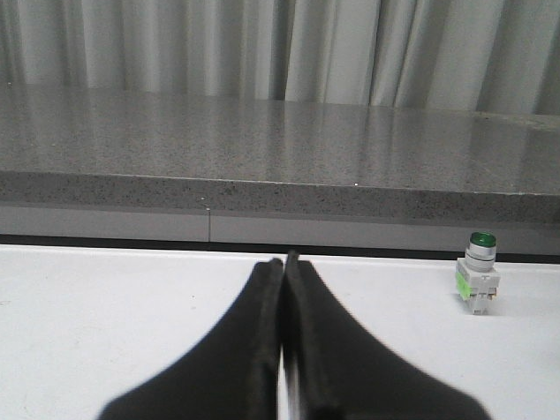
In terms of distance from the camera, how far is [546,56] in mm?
1041

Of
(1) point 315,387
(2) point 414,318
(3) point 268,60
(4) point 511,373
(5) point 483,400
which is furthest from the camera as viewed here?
(3) point 268,60

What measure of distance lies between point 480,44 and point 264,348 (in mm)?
1149

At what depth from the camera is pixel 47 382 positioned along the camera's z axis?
1.150 ft

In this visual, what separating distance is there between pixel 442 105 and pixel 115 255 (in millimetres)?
907

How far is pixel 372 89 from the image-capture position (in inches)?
41.34

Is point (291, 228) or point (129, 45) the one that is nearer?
point (291, 228)

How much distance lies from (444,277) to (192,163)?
1.130 feet

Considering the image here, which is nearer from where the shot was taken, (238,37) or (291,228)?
(291,228)

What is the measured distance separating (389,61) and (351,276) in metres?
0.68

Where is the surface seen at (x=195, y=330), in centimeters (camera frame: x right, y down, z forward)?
(-7.9, 11.3, 41.5)

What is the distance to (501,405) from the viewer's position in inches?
13.67

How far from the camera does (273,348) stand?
3.12 inches

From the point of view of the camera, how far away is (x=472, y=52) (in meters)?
1.04

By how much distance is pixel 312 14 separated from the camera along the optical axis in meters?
0.97

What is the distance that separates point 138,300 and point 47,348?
0.09 m

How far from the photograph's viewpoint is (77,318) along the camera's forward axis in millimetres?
422

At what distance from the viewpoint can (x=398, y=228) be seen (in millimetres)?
546

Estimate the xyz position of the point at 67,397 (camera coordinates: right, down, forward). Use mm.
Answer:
(-161, 142, 338)

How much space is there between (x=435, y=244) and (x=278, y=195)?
21.1cm

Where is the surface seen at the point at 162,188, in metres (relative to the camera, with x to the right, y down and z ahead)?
(-0.141, -0.026, 0.517)

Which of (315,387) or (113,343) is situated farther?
(113,343)

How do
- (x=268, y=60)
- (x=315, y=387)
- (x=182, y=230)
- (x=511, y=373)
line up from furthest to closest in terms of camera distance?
1. (x=268, y=60)
2. (x=182, y=230)
3. (x=511, y=373)
4. (x=315, y=387)
